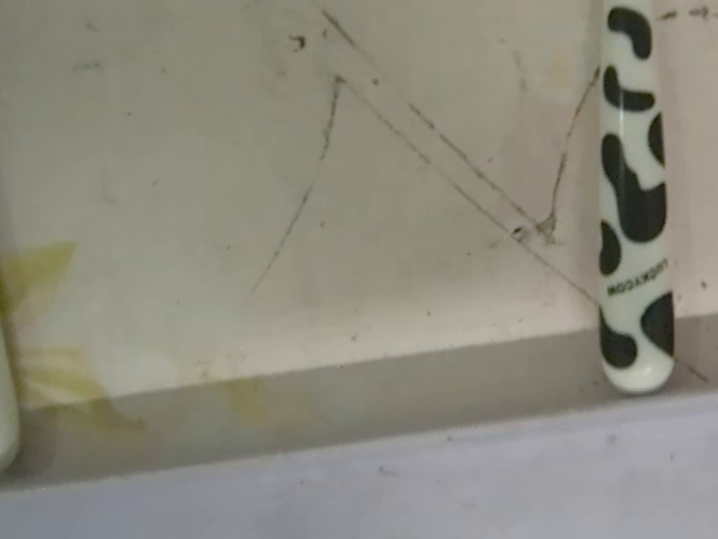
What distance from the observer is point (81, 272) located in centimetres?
18.1

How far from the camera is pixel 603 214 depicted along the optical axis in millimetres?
143

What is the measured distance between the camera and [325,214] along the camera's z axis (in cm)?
16.7

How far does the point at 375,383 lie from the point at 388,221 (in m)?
0.034

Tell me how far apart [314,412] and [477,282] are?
0.044 metres

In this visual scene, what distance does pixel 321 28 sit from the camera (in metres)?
0.162

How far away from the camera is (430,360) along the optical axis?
166 mm

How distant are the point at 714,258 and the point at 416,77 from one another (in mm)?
76

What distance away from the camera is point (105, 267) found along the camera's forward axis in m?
0.180

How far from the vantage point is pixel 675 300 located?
0.499ft

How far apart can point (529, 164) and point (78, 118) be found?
97mm

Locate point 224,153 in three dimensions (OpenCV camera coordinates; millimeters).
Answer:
(-27, -24, 171)

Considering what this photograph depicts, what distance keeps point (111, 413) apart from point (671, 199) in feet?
0.425

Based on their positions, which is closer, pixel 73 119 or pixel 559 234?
pixel 559 234

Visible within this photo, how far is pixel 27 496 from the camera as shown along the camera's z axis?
173 millimetres

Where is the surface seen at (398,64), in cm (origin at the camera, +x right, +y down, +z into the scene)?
(0.9, -4.2, 15.9)

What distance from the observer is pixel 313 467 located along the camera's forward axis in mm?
172

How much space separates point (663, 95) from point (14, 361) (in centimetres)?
15.0

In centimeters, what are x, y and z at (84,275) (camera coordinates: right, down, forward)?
(-5.5, 0.0, 18.1)
